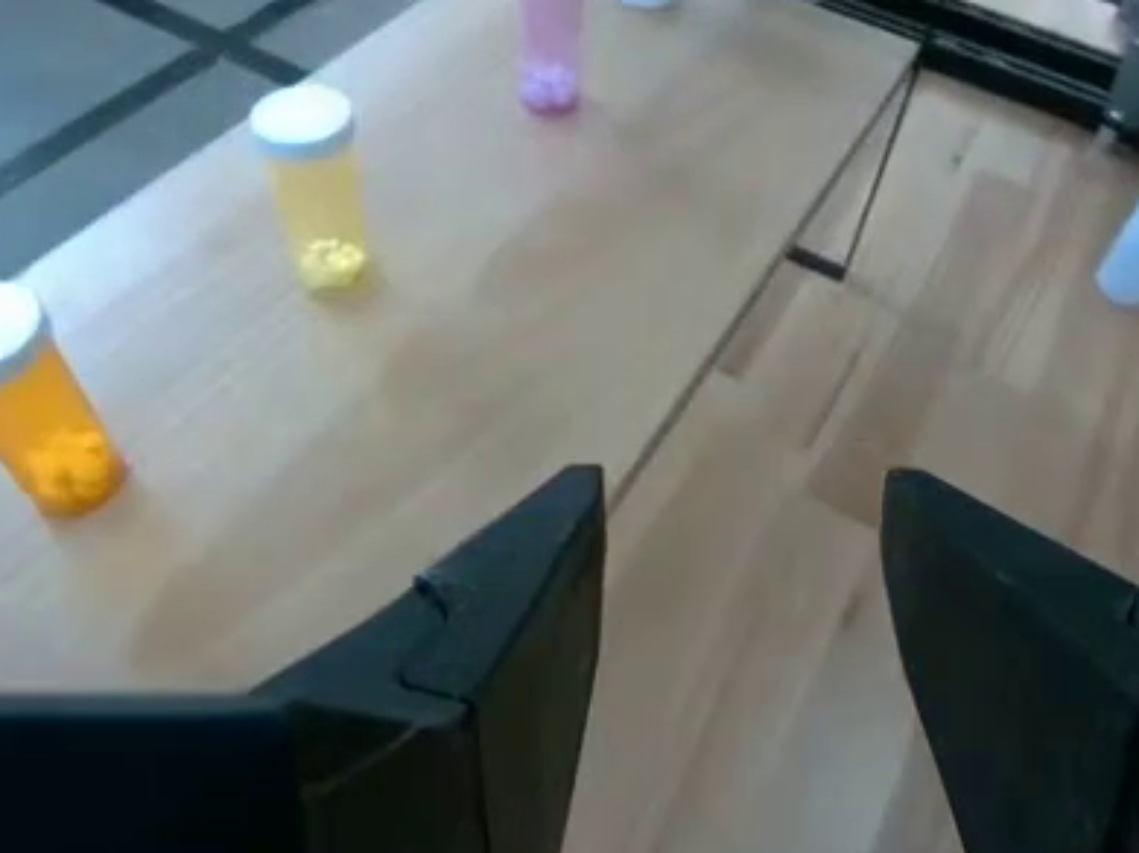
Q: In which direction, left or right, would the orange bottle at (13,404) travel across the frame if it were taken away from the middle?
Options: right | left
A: left
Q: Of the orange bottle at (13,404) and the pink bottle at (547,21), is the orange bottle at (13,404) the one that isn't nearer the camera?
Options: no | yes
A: no
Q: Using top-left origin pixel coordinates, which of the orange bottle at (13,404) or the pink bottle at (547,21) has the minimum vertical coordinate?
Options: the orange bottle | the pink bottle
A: the pink bottle
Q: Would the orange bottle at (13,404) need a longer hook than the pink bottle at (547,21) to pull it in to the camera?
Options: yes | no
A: no
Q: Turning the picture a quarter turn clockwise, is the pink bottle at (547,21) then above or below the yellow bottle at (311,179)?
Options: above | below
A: below
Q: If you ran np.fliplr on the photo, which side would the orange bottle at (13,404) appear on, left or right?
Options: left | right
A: right
